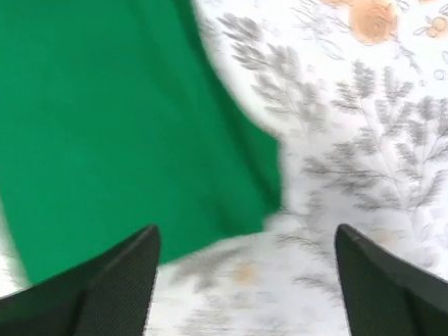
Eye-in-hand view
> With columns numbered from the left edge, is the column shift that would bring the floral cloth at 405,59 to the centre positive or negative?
negative
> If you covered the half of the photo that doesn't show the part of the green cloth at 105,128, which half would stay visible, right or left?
left
